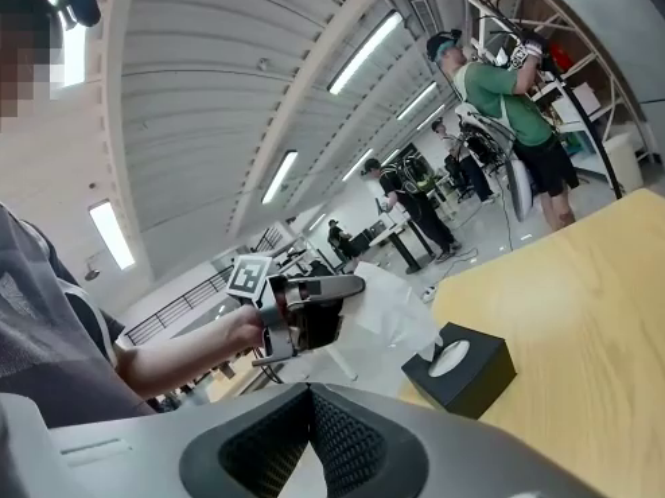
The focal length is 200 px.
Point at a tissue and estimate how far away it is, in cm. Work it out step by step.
Location: (388, 308)
Endpoints: (379, 338), (410, 287)
Span in the image = sqrt((410 - 379)^2 + (338 - 287)^2) = 60 px
Physical span: about 7.7 cm
Depth = focal length * physical span / span in the image = 200 * 7.7 / 60 = 25.7 cm
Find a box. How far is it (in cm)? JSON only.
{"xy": [466, 392], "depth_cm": 17.9}
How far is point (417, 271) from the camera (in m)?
2.854
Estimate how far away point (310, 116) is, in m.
2.555
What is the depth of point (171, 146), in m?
1.567
